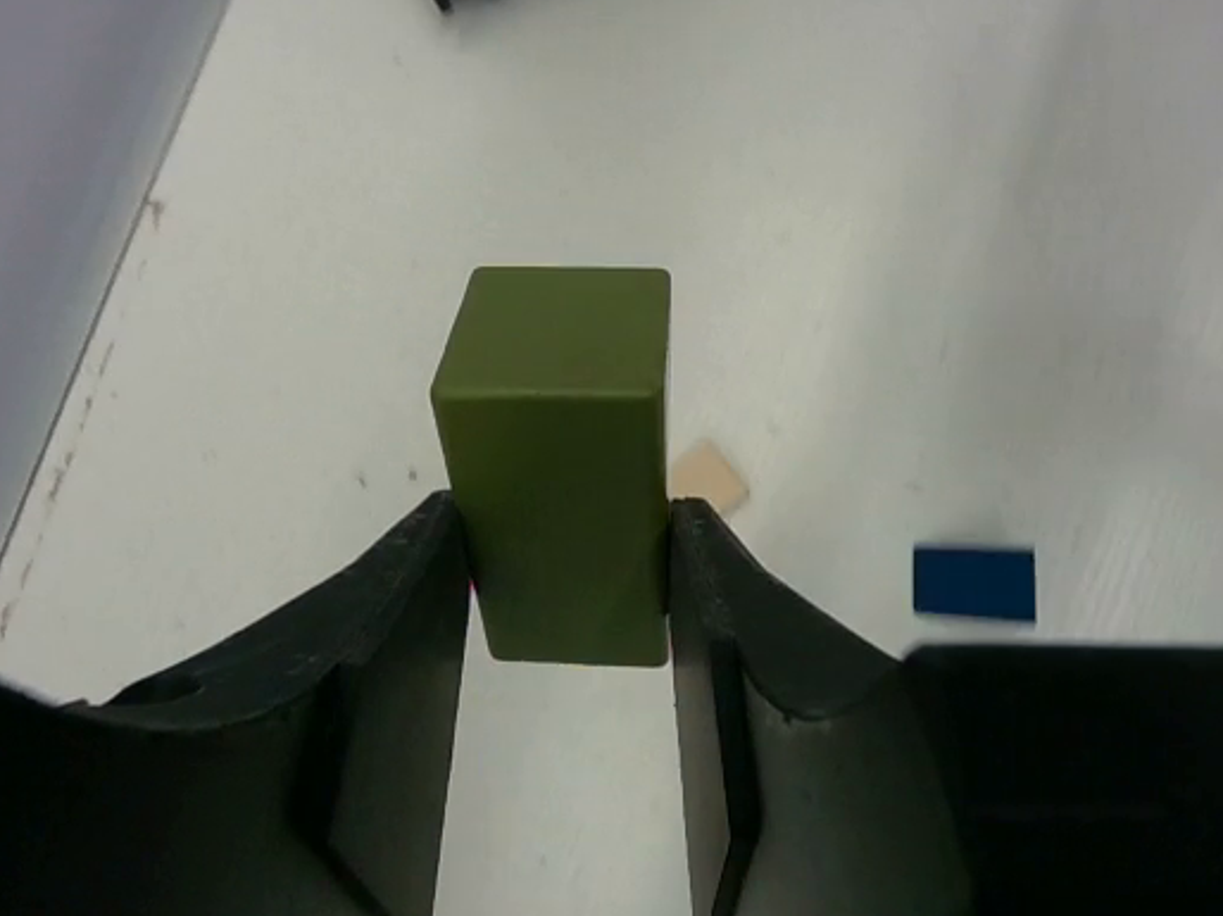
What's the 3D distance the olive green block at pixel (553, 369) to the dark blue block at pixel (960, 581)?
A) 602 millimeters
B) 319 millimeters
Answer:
B
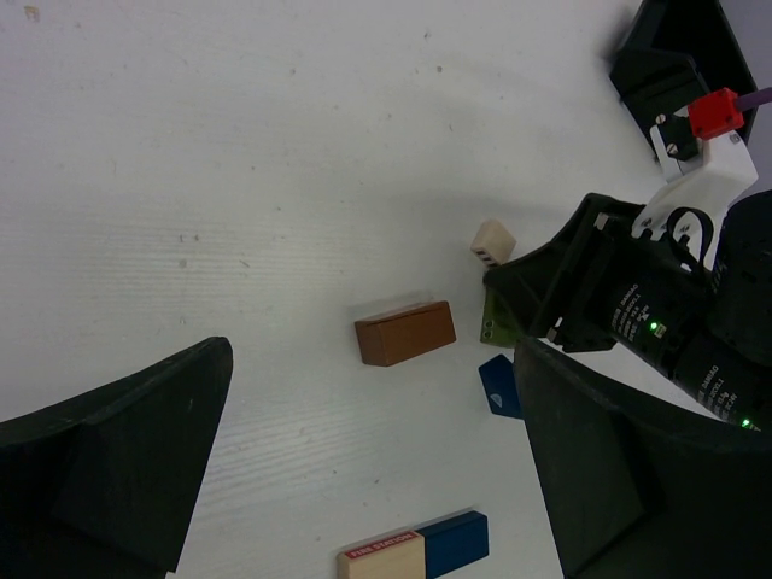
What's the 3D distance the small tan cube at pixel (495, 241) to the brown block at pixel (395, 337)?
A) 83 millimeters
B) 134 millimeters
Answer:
B
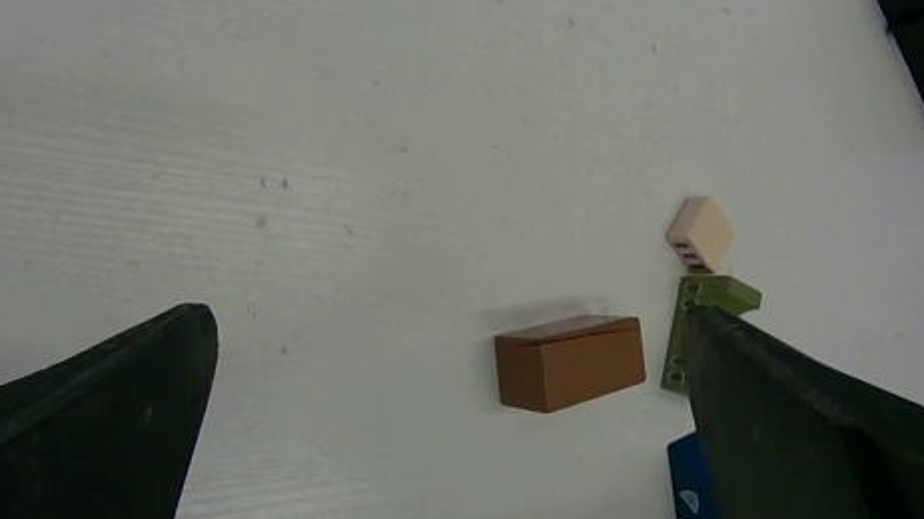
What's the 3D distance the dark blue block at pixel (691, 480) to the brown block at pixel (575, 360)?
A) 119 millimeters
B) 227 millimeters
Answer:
A
